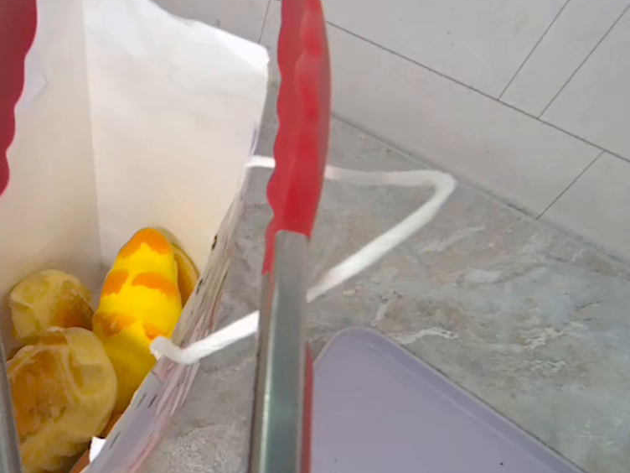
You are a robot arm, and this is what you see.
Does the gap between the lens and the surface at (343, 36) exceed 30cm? Yes
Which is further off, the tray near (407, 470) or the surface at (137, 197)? The tray near (407, 470) sits farther back.
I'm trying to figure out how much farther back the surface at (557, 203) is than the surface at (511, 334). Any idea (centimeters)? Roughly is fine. It's 10cm farther away.
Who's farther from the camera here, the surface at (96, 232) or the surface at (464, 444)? The surface at (464, 444) is the farther one.
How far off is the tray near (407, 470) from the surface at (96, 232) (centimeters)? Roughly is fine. Roughly 29cm in a straight line.
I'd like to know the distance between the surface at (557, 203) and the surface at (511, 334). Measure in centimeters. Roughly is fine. That's roughly 16cm.
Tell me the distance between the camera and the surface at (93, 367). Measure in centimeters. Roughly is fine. Approximately 30cm.
